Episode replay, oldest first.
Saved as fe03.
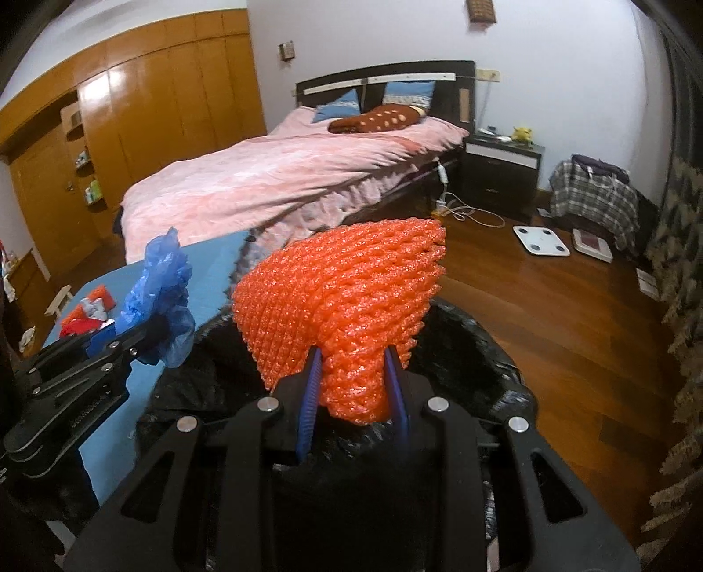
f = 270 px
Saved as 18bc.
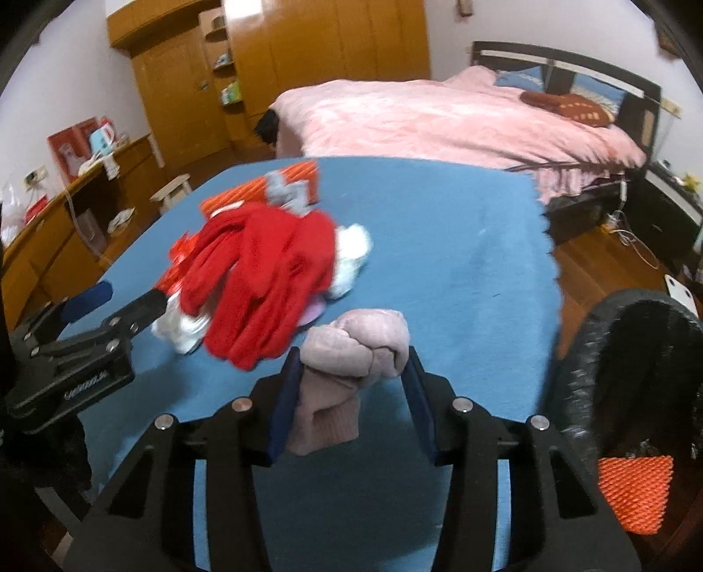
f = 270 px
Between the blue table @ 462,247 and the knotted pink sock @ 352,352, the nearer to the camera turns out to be the knotted pink sock.
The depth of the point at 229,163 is 91.6 in.
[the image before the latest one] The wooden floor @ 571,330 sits 30.2 in from the camera.
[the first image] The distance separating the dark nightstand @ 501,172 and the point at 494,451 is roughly 66.2 in.
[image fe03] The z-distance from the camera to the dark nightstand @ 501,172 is 51.8 in.
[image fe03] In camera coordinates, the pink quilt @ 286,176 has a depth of 33.3 in.
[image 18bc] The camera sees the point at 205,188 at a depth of 17.6 in.
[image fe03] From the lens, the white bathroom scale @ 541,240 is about 47.9 in away.
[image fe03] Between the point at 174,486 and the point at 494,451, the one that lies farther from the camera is the point at 494,451.
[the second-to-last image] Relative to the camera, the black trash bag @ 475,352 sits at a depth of 8.7 in.
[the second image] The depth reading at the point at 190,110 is 92.2 in.
